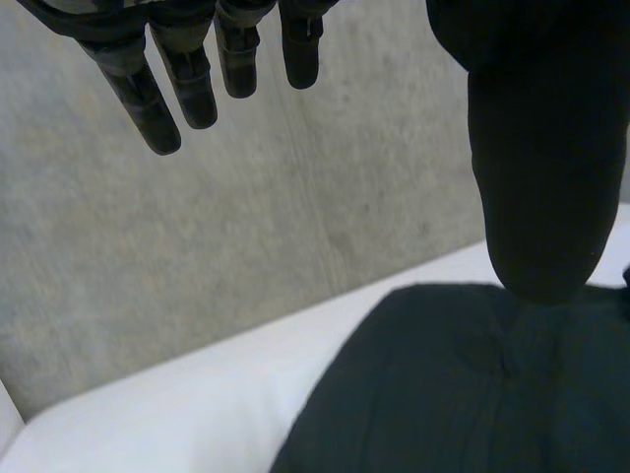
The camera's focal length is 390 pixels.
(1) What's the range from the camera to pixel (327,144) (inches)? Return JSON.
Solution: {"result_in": 27.6}
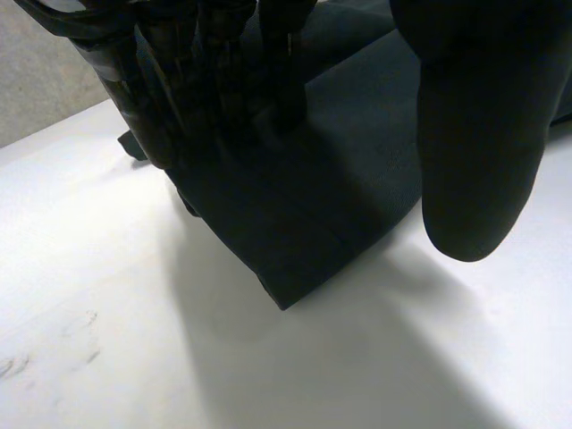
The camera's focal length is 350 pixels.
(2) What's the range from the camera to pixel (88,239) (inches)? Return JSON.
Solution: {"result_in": 13.3}
